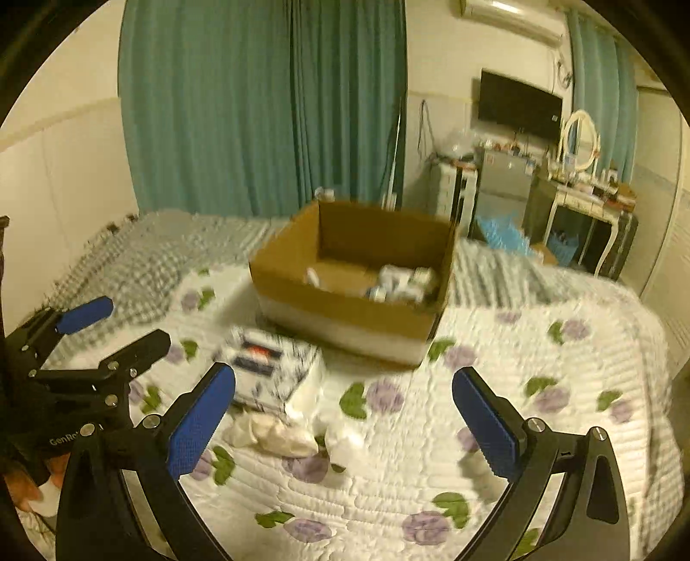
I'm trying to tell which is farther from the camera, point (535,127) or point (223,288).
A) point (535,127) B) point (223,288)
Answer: A)
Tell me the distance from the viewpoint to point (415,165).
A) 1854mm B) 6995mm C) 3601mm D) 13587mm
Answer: A)
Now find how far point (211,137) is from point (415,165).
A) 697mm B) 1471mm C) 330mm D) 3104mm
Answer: B)
